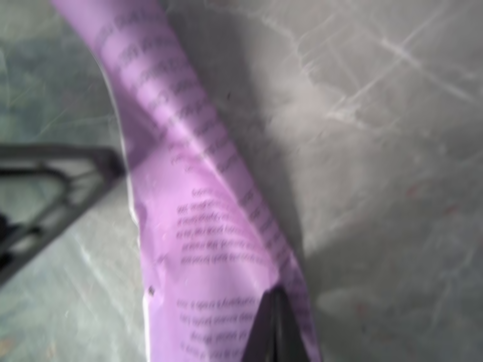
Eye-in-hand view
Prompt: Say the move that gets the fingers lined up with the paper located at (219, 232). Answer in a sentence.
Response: The gripper is lined up with the paper located at (219, 232) once it moves 0.9 inches left and 1.1 inches up.

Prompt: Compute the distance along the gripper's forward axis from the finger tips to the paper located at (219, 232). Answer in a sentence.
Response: The along-axis distance from the fingertips to the paper located at (219, 232) works out to 0.4 inches.

